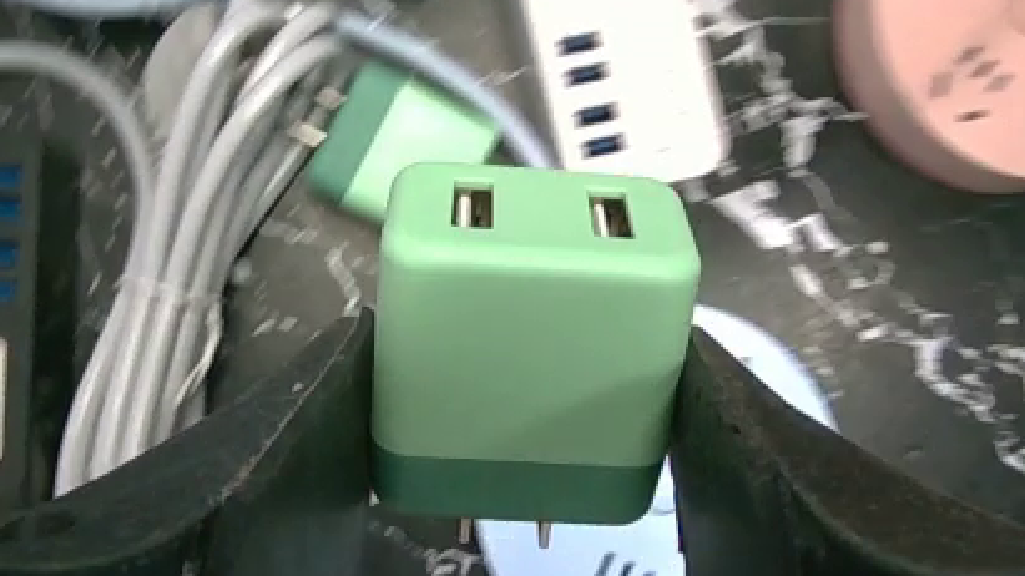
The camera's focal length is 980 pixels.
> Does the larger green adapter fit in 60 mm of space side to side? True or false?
true
